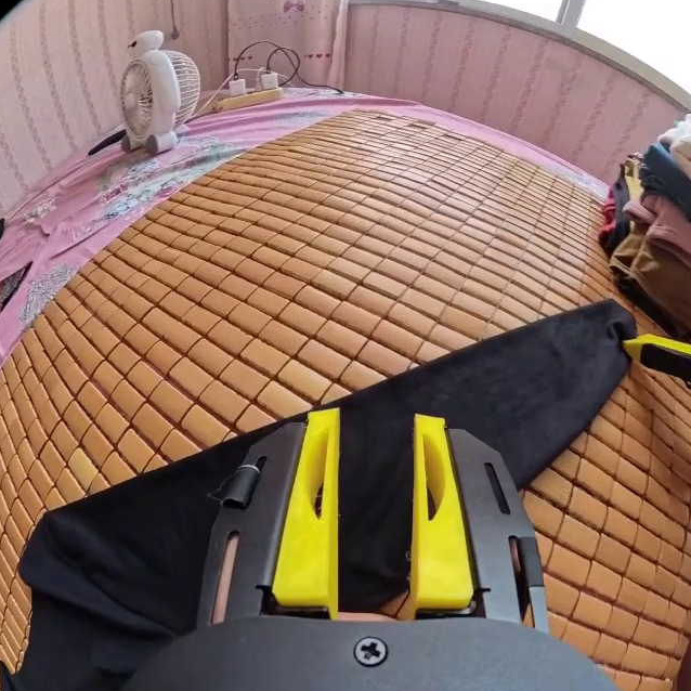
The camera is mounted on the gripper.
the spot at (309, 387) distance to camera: 8.4 inches
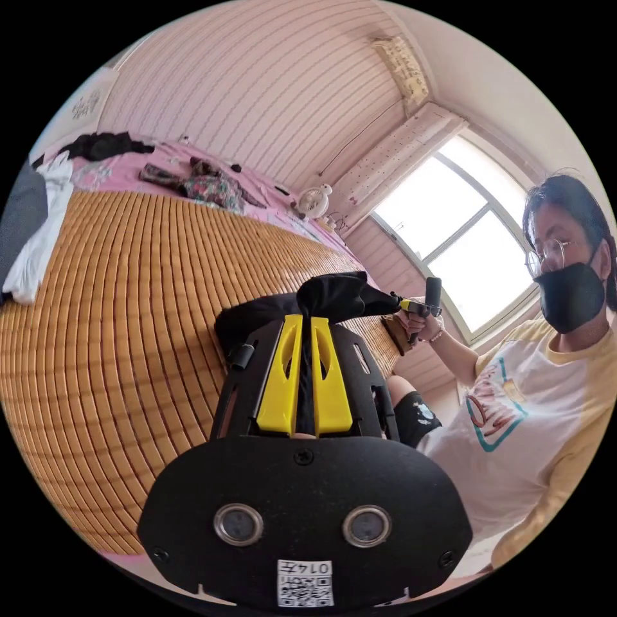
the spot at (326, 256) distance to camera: 37.9 inches
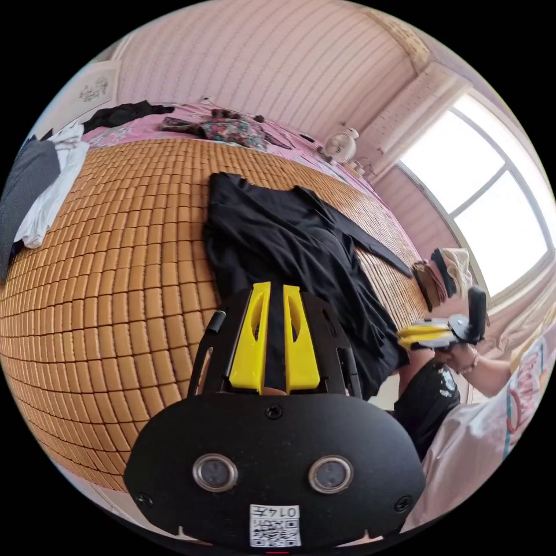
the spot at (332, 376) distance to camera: 2.4 inches
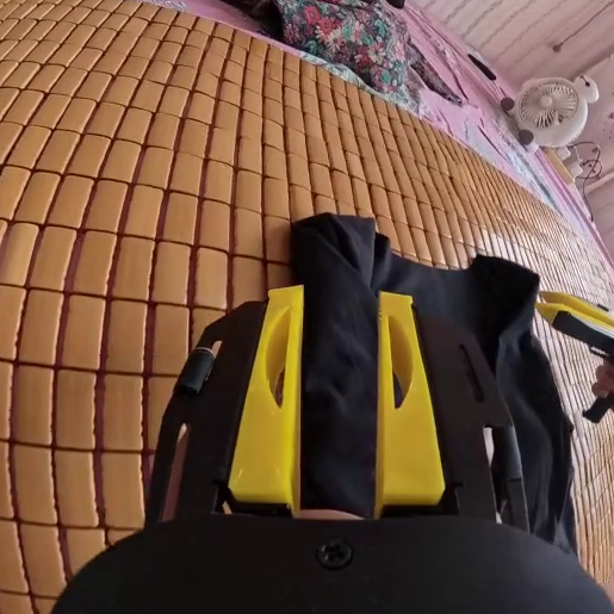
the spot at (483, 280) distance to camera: 13.6 inches
